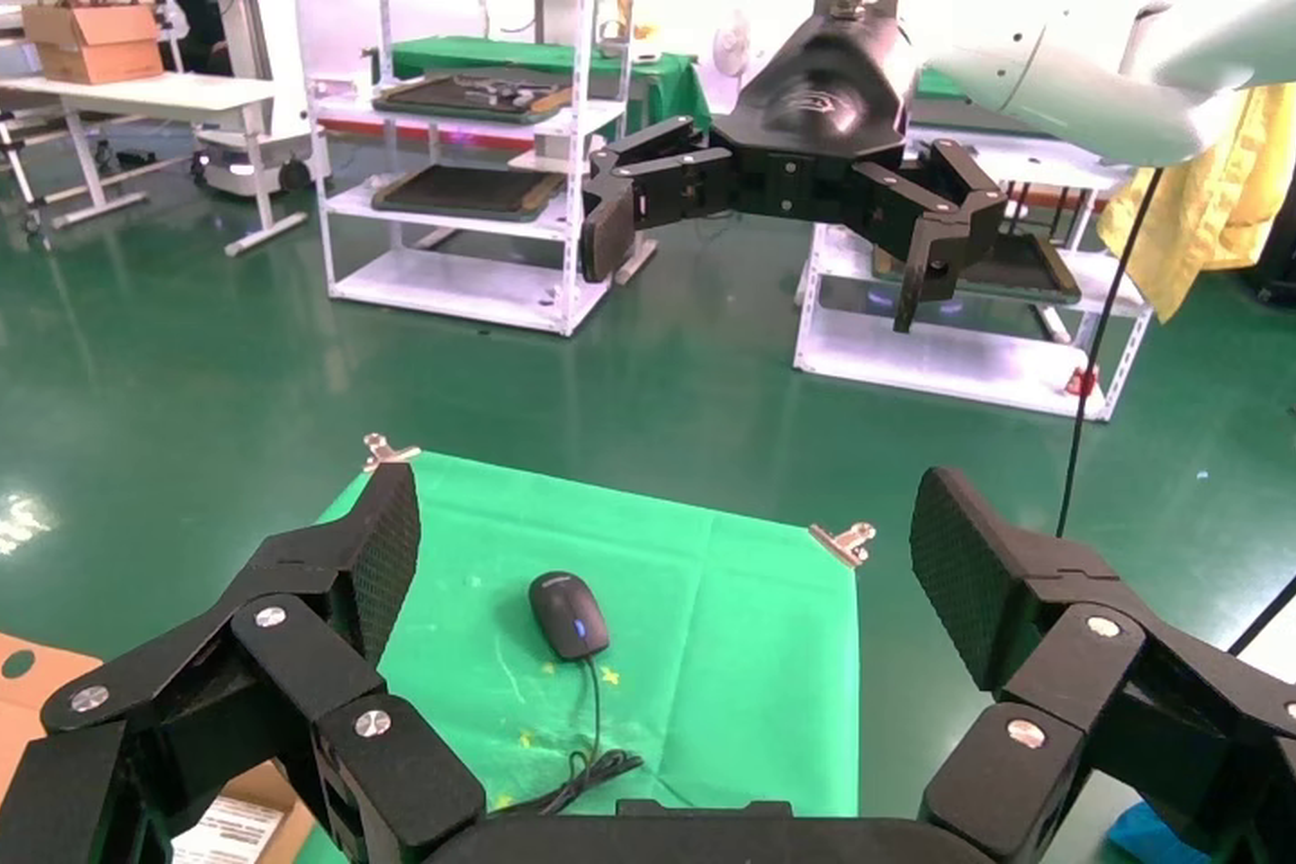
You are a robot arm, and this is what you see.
The estimated depth of the black mouse from the camera is 736mm.
Tip to tip, the black mouse measures about 92mm.
The width across the black mouse works out to 53mm.
